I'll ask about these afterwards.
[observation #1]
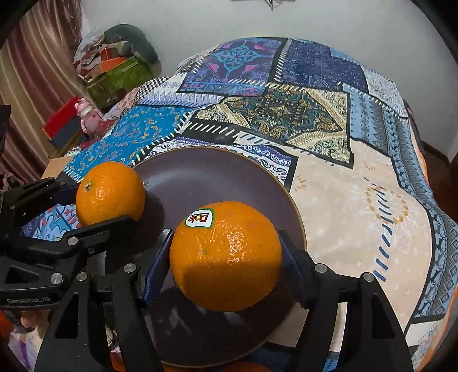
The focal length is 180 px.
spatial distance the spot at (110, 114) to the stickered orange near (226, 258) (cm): 107.7
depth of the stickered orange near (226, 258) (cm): 7.8
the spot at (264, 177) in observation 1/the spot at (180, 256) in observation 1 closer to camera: spot at (180, 256) in observation 1
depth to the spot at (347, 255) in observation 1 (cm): 10.9
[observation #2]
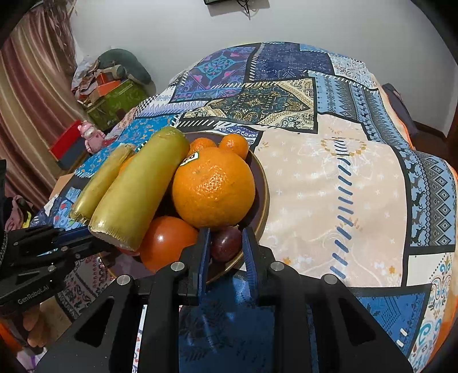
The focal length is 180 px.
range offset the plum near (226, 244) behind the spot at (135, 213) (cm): 2.4
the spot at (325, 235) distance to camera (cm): 11.8
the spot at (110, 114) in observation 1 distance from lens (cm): 79.6
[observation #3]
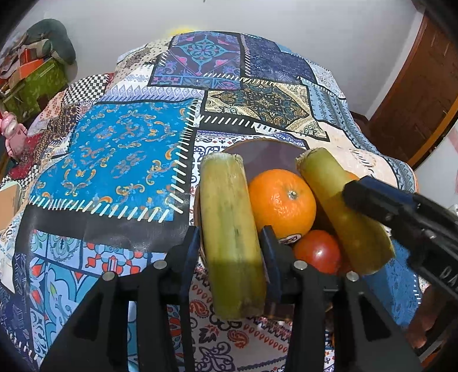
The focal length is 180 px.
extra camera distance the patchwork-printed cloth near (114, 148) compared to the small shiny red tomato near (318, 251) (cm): 7.3
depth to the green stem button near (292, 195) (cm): 12.8
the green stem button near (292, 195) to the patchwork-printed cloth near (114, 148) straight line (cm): 20.2
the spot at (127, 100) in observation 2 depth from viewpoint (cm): 123.8
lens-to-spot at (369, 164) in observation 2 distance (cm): 12.3
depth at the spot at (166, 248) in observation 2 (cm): 10.8
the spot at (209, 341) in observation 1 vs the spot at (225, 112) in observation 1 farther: spot at (225, 112) in observation 1
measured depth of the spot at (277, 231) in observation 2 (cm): 13.6
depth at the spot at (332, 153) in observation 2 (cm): 14.9
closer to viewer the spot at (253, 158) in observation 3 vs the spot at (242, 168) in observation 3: spot at (242, 168) in observation 3
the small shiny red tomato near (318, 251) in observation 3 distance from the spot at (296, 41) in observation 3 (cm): 151.1
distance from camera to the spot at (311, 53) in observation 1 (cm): 31.0
